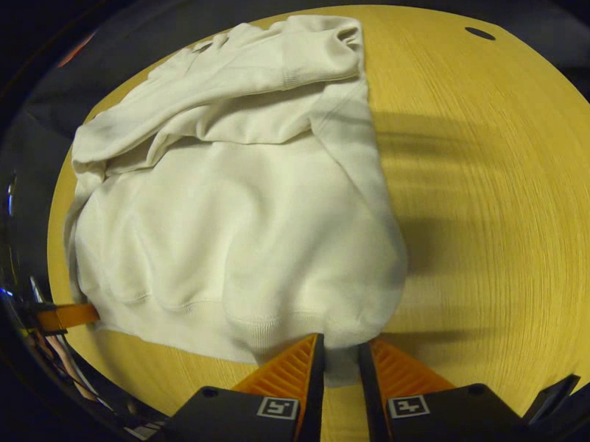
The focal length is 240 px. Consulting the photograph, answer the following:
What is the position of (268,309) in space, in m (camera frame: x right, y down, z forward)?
(-0.017, 0.056, 0.124)

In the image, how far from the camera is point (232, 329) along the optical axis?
136mm

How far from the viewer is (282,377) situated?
8.6 centimetres

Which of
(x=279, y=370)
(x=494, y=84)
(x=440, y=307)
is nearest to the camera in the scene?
(x=279, y=370)

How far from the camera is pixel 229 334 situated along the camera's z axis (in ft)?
0.459

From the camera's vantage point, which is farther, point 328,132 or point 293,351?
point 328,132

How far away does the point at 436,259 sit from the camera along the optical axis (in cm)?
12.3

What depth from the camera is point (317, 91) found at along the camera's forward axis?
0.164 m

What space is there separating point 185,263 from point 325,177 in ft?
0.382

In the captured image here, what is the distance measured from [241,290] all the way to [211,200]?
0.072 metres

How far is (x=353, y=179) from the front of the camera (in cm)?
13.5

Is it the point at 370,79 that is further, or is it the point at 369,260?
the point at 370,79

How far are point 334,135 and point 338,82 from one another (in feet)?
0.210

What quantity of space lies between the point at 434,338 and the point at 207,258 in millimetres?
161

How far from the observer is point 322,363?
0.102 meters

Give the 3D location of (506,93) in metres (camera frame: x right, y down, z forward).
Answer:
(0.203, -0.160, 0.132)

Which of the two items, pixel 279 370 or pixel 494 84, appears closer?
pixel 279 370

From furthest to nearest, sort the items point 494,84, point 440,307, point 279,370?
point 494,84, point 440,307, point 279,370

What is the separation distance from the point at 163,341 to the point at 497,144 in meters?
0.334

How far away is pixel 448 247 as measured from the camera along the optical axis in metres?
0.122

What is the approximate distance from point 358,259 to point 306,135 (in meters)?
0.107

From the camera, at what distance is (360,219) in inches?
5.34

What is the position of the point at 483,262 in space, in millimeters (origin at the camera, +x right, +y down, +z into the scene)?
(118, 29, 112)
